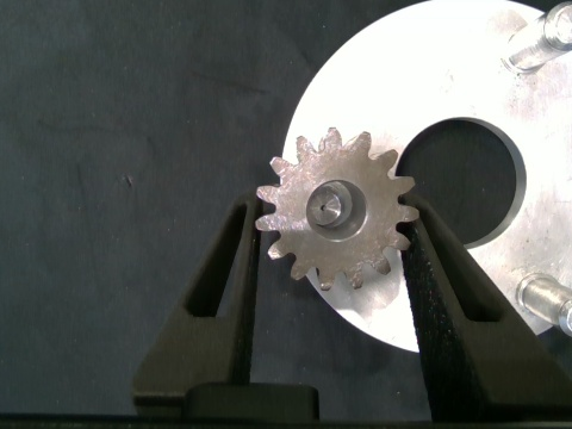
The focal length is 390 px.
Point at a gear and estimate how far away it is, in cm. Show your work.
Position in the image: (341, 236)
Opposite edges: (330, 129), (341, 272)
Apparent span = √((341 − 330)² + (272 − 129)²) = 143 px
True span ≈ 3.9 cm
Depth = focal length × true span ÷ apparent span = 390 × 3.9 ÷ 143 = 10.6 cm
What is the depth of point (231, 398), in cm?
6.1
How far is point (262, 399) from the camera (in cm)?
6.1
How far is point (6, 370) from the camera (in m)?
0.17
